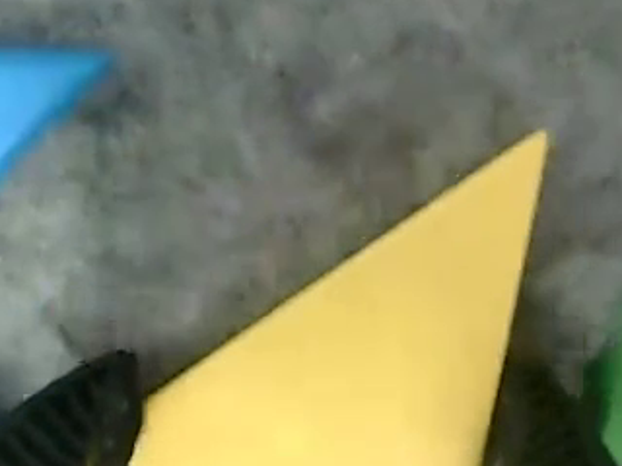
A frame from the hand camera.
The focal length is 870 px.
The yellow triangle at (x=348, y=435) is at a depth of 4.4 inches.
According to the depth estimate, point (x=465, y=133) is 4.3 inches from the camera.
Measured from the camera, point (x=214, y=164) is 4.3 inches away.
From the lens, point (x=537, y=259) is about 4.5 inches away.
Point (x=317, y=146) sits 4.3 inches from the camera.
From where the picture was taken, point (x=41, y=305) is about 4.6 inches away.
